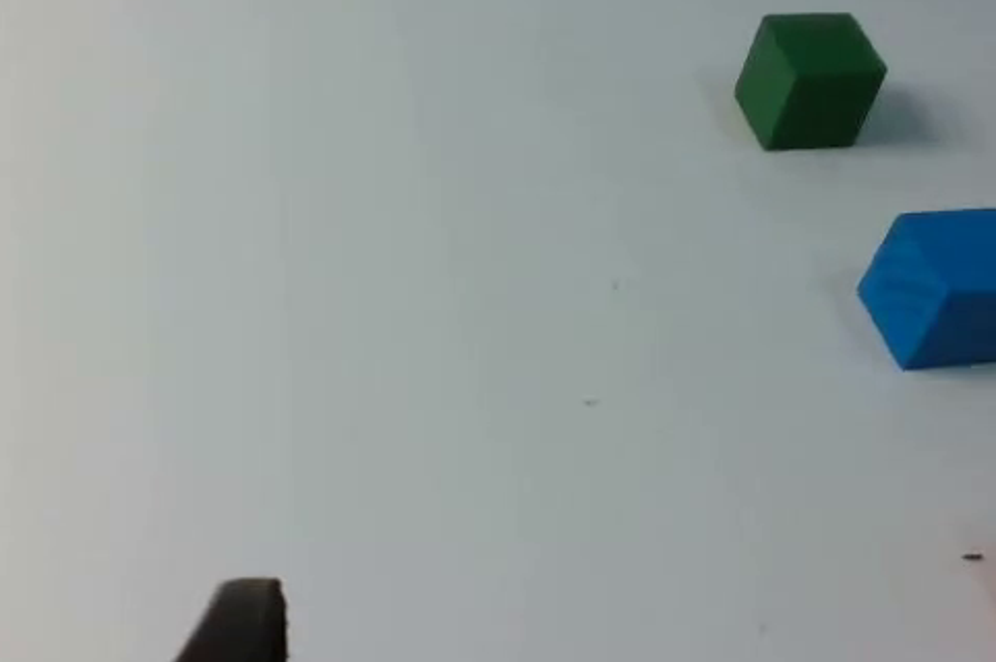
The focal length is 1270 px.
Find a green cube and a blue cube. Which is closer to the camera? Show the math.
Green cube: pixel (812, 81), depth ≈ 63.6 cm
Blue cube: pixel (941, 288), depth ≈ 53.9 cm
Depths: 53.9 < 63.6
Closer: blue cube
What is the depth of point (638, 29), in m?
0.73
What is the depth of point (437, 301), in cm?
57.8
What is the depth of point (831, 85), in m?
0.64
